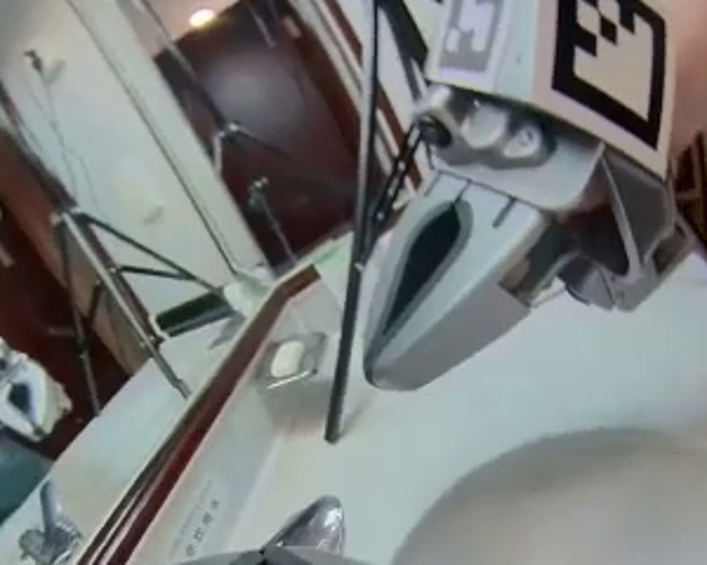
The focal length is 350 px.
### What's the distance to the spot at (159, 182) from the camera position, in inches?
32.2

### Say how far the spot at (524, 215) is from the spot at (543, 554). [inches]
9.5

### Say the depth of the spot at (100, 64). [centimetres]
71.8

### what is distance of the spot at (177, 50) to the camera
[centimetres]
70.9

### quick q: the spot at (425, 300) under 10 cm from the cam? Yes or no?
No

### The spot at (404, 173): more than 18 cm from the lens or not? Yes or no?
Yes

